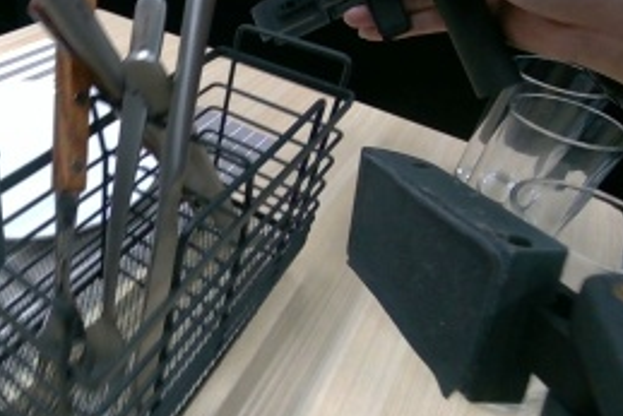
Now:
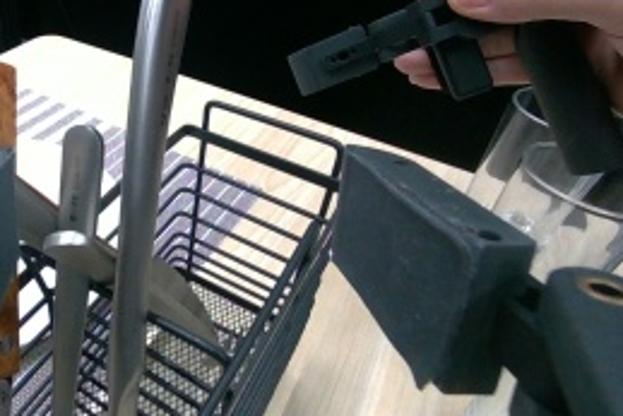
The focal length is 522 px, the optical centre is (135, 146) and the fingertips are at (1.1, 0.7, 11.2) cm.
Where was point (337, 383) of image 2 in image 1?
[335, 289]
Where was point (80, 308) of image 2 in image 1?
[137, 136]
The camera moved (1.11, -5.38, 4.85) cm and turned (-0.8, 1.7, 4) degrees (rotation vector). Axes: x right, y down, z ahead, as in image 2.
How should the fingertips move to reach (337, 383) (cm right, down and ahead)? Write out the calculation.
Same point in image 1: (335, 289)
Lens distortion: small
Corrected for the turn = (335, 289) rotated by (0.8, -1.7, -4) degrees = (326, 266)
Disparity in y = 266 - 383 = -117 px
Pixels from centre = 266 - 146 = 120 px
Depth = (focal length * move down - pixels from centre * move ahead) / disparity = (522 * (-5.38) - 120 * 4.85) / (-117) = (-2808.36 - 582) / (-117) = -3390.36 / (-117) = 29.0 cm
Right of the camera: about 11.3 cm
Down from the camera: about 13.3 cm
From the fingertips = (right, down, depth) - fingertips = (11.3, 13.3, 29.0) - (1.1, 0.7, 11.2) = (10.2, 12.6, 17.8) cm
Is that point where the fingertips would close? no
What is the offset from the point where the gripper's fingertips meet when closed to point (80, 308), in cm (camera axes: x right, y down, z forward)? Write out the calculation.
Same point in image 1: (137, 136)
Lens distortion: small
Corrected for the turn = (137, 136) rotated by (0.8, -1.7, -4) degrees = (121, 129)
Disparity in y = 129 - 308 = -179 px
Pixels from centre = 129 - 146 = -17 px
Depth = (focal length * move down - pixels from centre * move ahead) / disparity = (522 * (-5.38) - (-17) * 4.85) / (-179) = (-2808.36 - (-82.45)) / (-179) = -2725.91 / (-179) = 15.2 cm
Right of the camera = (x - centre x) * depth / focal length = (80 - 135) * 15.2 / 522 = -1.6 cm
Down from the camera = (y - centre y) * depth / focal length = (308 - 146) * 15.2 / 522 = 4.7 cm
From the fingertips = (right, down, depth) - fingertips = (-1.6, 4.7, 15.2) - (1.1, 0.7, 11.2) = (-2.7, 4.0, 4.0) cm
Is that point where the fingertips would close? no
